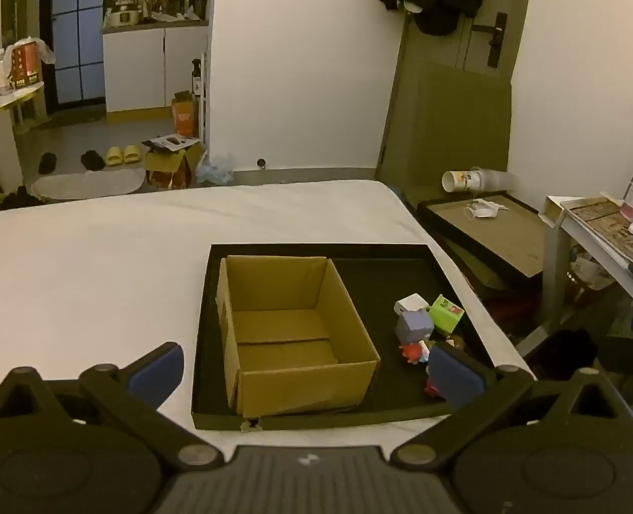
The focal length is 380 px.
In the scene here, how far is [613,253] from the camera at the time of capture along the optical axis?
1.356ft

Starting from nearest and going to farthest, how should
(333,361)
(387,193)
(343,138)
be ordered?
(333,361), (387,193), (343,138)

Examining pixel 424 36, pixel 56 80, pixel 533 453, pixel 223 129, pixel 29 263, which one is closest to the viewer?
pixel 533 453

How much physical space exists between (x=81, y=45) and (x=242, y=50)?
2121 millimetres

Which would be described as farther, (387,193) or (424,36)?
(424,36)

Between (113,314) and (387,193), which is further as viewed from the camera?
(387,193)

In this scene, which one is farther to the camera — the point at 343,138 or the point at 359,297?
the point at 343,138

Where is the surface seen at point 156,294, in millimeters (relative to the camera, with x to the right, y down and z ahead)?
(-259, 61, 569)

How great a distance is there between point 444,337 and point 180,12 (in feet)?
9.520

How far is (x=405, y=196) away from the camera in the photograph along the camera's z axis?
3.360 ft

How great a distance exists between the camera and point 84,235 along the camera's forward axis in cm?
66.5

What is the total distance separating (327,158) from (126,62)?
1.753 metres

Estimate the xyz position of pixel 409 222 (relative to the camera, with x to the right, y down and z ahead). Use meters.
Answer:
(0.212, -0.078, 0.831)

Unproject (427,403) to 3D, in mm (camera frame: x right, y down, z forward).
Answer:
(152, 200, 466)

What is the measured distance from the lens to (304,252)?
2.254 feet

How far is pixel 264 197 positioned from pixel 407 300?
42.7 centimetres

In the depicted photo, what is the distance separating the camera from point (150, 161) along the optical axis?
164.5 centimetres

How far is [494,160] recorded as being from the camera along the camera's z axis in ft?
3.632

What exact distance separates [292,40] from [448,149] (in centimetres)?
95.7

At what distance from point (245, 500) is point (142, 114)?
3037mm

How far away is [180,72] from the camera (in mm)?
2435

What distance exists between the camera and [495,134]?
1.075 meters

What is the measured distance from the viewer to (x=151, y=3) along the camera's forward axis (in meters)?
2.232
